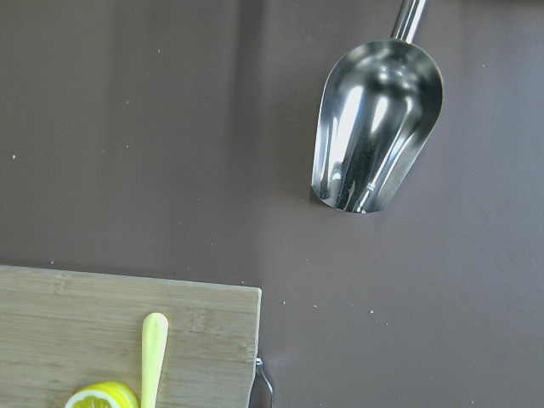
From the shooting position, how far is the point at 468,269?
1.163ft

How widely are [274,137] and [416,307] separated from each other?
0.203 m

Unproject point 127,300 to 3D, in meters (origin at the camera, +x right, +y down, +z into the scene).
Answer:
(-0.133, 0.089, 0.358)

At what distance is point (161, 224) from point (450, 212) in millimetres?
267

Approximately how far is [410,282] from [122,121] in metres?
0.308

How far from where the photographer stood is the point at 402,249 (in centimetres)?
35.8

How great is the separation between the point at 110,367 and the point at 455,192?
352 mm

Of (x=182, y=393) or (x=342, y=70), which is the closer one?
(x=342, y=70)

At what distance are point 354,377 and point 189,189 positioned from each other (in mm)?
231

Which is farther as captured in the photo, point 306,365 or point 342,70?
point 306,365

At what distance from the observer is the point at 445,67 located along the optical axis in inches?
14.03

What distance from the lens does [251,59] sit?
36.7 cm

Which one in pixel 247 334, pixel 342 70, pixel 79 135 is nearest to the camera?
pixel 342 70

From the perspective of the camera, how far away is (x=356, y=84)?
0.331 meters

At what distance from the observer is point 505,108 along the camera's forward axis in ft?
1.158

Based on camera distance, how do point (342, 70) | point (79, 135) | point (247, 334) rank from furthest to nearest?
point (79, 135) → point (247, 334) → point (342, 70)

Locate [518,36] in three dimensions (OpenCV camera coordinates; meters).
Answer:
(0.221, -0.150, 0.353)

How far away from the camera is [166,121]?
372mm

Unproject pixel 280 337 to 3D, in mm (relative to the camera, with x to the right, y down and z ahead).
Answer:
(6, 125, 364)

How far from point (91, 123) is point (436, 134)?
32.3 cm

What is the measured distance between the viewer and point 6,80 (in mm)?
382

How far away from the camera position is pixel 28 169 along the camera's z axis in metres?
0.380
